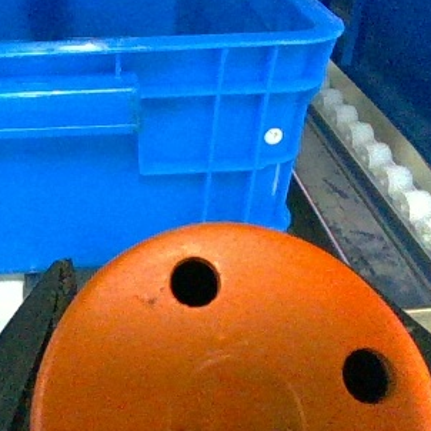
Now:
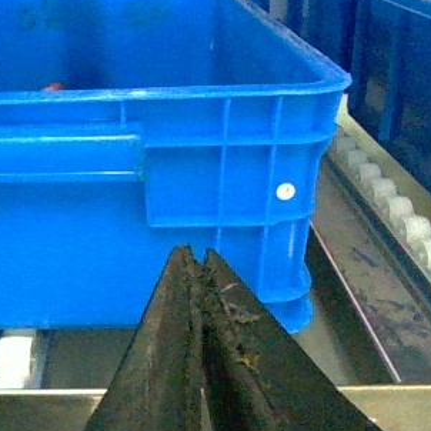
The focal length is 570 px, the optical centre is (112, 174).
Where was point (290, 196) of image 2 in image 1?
[277, 140]
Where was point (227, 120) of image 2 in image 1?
[223, 70]
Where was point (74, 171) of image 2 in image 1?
[69, 126]
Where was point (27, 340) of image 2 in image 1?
[18, 284]
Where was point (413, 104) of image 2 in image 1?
[376, 31]
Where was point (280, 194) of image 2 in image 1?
[268, 139]
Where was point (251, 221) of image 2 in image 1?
[240, 166]
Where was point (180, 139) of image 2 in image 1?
[175, 89]
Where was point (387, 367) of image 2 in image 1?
hidden
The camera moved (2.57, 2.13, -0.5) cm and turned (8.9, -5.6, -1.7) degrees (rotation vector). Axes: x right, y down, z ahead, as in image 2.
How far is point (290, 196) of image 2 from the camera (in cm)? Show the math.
In image 1: (277, 140)
Lens distortion: small
With the camera's turn undone = (277, 140) rotated by (-8.9, 5.6, 1.7) degrees = (340, 235)
Parallax in x = 340 - 290 = 50 px
Pixels from centre = 340 - 112 = 228 px
Depth = (focal length * move right - pixels from centre * move ahead) / parallax = (570 * 2.57 - 228 * (-0.5)) / 50 = (1464.9 - (-114)) / 50 = 1578.9 / 50 = 31.6 cm
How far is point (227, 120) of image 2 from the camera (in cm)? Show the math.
In image 1: (223, 70)
Lens distortion: small
With the camera's turn undone = (223, 70) rotated by (-8.9, 5.6, 1.7) degrees = (282, 162)
Parallax in x = 282 - 227 = 55 px
Pixels from centre = 282 - 112 = 170 px
Depth = (focal length * move right - pixels from centre * move ahead) / parallax = (570 * 2.57 - 170 * (-0.5)) / 55 = (1464.9 - (-85)) / 55 = 1549.9 / 55 = 28.2 cm
